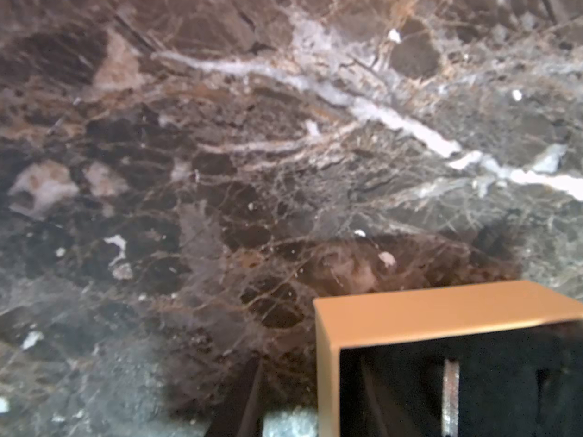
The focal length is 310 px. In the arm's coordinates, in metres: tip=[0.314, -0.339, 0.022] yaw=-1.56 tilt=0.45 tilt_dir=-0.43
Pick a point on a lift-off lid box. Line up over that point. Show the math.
Lift-off lid box: at (448, 311)
Going straight down, the gripper lands at: (307, 372)
Gap right in the picture: about 0.038 m
Gap up in the picture: about 0.020 m
Picture right, in the arm's axes = (cos(yaw), sin(yaw)) = (cos(-1.56), sin(-1.56)) = (0.011, -1.000)
Picture up, in the arm's axes = (-sin(yaw), cos(yaw)) = (1.000, 0.011)
Move = gap right * picture right + gap up * picture up = 0.038 * (0.011, -1.000) + 0.020 * (1.000, 0.011) = (0.020, -0.038) m
Goal = tip + move = (0.314, -0.339) + (0.020, -0.038) = (0.334, -0.377) m
Distance to move = sqrt(0.020^2 + (-0.038)^2) = 0.043 m
Lined up before the move (within 0.02 m)? 0.043 >= 0.02, so no
